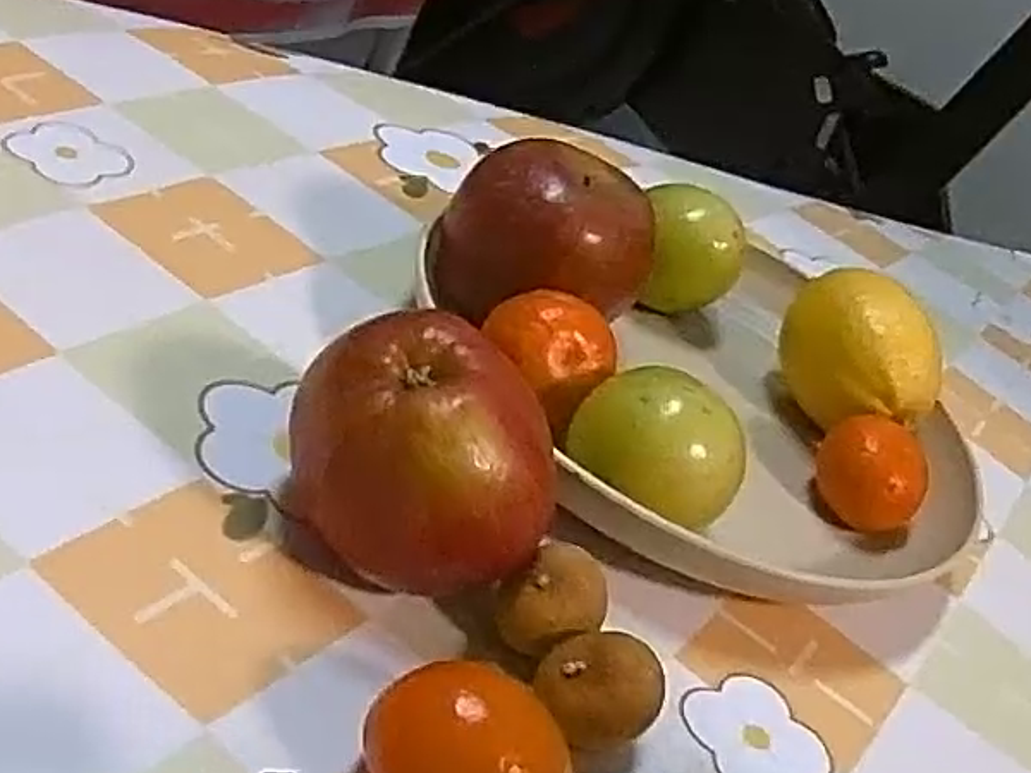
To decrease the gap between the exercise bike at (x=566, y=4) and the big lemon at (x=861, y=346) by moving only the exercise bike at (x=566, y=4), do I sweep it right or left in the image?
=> right
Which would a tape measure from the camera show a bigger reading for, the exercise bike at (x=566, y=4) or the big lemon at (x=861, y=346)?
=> the exercise bike
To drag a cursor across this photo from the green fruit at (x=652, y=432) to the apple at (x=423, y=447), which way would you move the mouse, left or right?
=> left
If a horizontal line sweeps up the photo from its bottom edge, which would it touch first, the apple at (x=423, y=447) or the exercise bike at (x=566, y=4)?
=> the apple
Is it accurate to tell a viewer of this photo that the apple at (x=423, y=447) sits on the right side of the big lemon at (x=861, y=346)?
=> no
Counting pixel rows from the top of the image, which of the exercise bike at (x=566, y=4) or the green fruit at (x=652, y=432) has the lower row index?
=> the exercise bike
